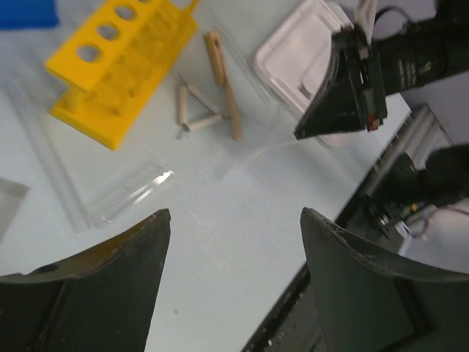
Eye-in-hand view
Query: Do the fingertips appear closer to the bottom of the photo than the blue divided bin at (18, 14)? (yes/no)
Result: yes
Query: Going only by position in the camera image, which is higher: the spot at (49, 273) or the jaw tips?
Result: the jaw tips
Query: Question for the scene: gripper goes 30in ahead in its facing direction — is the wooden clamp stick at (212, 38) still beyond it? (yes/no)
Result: no
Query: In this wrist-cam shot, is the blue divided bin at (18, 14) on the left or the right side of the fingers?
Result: left
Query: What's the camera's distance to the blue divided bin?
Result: 11.7in
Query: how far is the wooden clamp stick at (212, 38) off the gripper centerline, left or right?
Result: left: 1.3in
